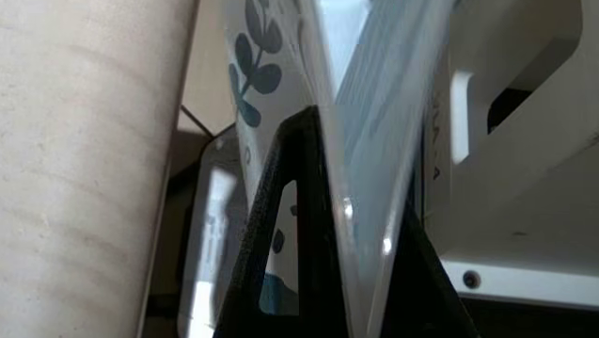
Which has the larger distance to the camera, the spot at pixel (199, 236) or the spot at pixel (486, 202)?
the spot at pixel (199, 236)
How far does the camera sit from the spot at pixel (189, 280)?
27.7in
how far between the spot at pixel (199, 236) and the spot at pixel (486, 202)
18.9in
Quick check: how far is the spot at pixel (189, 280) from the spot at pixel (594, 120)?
21.7in
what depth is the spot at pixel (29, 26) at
9.3in
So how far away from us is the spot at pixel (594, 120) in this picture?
9.0in
